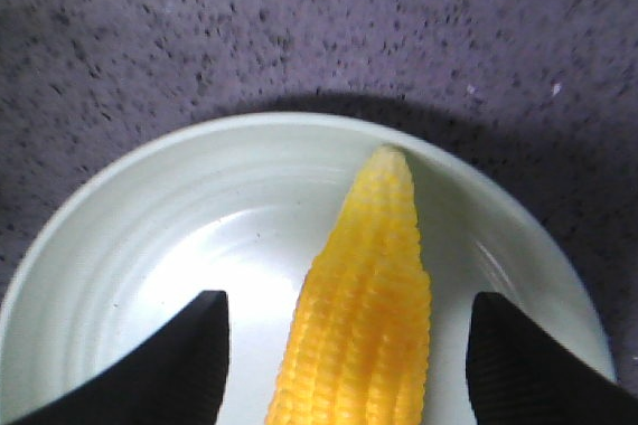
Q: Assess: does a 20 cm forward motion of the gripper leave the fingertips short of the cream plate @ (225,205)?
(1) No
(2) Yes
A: (1)
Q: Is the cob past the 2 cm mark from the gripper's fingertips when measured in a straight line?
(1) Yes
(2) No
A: (1)
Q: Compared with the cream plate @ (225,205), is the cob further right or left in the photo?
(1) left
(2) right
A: (2)
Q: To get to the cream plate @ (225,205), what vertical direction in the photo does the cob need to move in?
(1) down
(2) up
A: (2)
